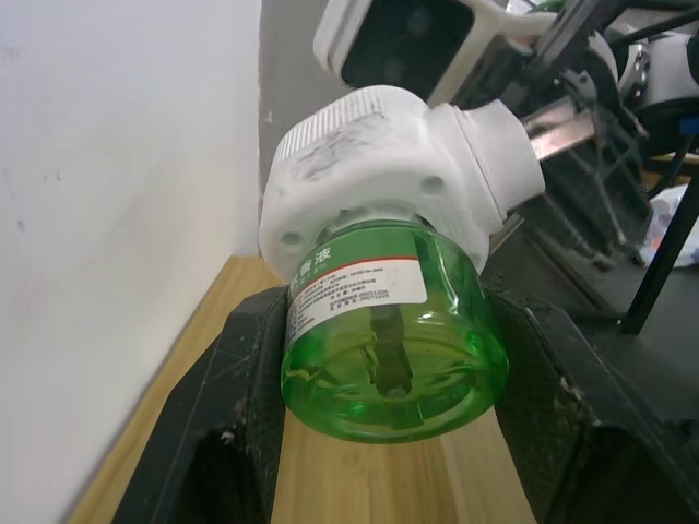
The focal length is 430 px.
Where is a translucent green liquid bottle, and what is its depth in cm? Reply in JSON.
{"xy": [430, 352], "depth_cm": 6.9}
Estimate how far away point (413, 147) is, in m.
0.09
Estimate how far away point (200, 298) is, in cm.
45.3
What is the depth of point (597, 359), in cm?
6.4
